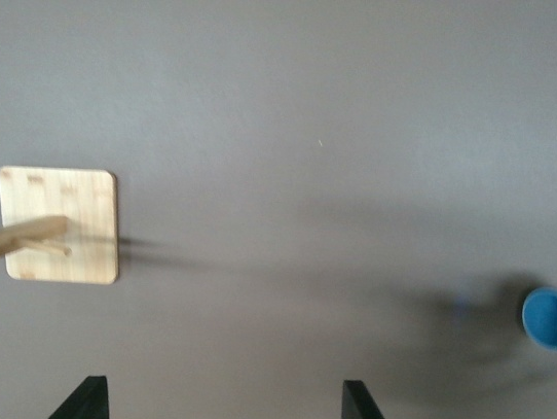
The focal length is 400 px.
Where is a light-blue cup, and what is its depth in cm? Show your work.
Pixel: (548, 309)
Edge pixels: (549, 288), (549, 348)
Span in the image = 348 - 288 = 60 px
Actual span ≈ 8.3 cm
Distance = focal length * actual span / span in the image = 400 * 8.3 / 60 = 55.3 cm
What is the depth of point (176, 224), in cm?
56.9
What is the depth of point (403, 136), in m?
0.54
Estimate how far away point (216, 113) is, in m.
0.54
